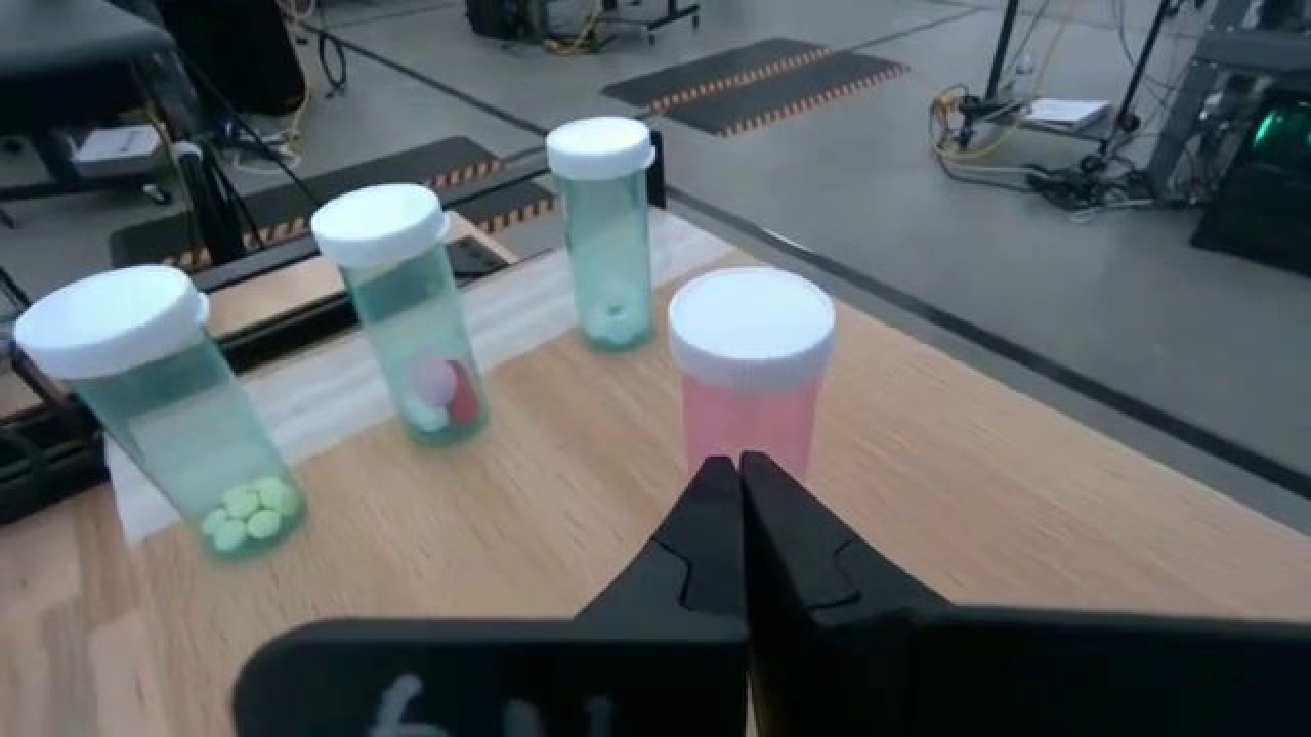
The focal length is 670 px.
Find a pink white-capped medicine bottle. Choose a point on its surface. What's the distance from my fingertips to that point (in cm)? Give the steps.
Where the fingertips would meet: at (728, 485), depth ≈ 10.9 cm
Pink white-capped medicine bottle: at (752, 379), depth ≈ 10.0 cm
Forward = object depth - fingertip depth = 10.0 - 10.9 = -0.9 cm
Right of the fingertips ≈ 0.3 cm
Down from the fingertips ≈ -1.7 cm
Straight-line distance = √(forward² + right² + down²) = √((-0.9)² + 0.3² + (-1.7)²) = 1.9 cm
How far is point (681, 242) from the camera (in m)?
0.246
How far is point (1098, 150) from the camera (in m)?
2.443
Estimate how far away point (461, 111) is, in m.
3.329
